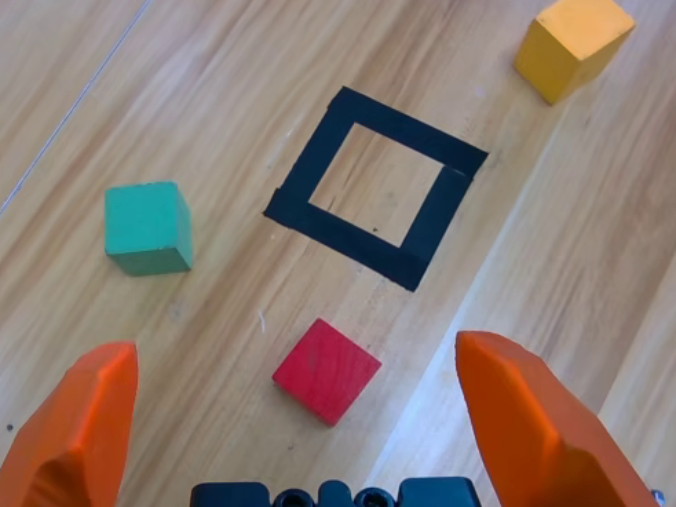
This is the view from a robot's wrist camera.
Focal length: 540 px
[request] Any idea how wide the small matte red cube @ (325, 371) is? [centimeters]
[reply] 3.9
